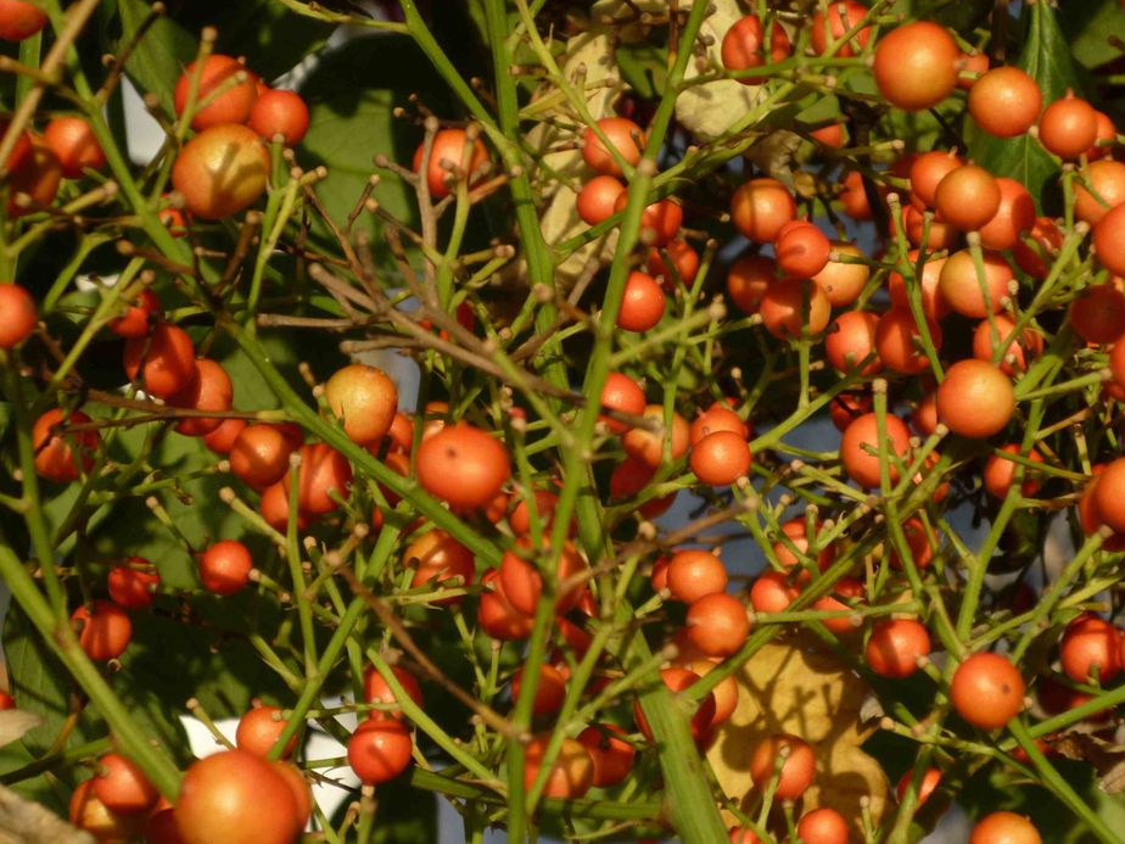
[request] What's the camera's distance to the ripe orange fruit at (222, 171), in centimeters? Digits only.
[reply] 15
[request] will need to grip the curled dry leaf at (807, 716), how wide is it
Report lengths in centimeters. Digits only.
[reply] 2
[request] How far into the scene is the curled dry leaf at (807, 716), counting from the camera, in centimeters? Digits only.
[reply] 20
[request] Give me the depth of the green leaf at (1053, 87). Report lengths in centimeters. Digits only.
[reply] 18
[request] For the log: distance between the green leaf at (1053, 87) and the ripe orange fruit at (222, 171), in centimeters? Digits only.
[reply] 8
